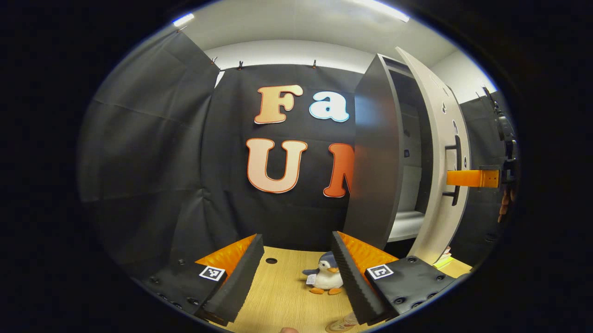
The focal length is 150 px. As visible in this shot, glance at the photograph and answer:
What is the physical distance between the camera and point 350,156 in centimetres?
71.4

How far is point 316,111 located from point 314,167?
1.182ft

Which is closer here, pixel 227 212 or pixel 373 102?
pixel 373 102

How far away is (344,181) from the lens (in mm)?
702

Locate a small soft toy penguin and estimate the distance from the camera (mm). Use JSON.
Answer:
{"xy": [327, 278], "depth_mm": 359}

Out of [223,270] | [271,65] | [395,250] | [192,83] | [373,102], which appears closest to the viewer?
[223,270]

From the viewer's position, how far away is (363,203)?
448mm

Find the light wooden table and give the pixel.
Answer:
[282,296]

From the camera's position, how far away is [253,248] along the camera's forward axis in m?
0.113

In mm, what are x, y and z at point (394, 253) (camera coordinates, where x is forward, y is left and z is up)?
(466, -463, -451)

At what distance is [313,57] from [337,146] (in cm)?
82.0

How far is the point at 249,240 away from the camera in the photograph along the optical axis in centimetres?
12.9

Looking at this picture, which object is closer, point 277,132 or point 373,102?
point 373,102

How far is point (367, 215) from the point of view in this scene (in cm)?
39.9

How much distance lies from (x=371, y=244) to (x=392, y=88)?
48.6 centimetres

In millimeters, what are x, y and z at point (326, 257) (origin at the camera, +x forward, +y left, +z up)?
(381, -99, -320)

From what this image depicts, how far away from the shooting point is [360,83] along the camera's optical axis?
500 millimetres

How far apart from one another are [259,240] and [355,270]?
0.099 m

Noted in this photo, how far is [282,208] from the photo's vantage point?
73.2 cm
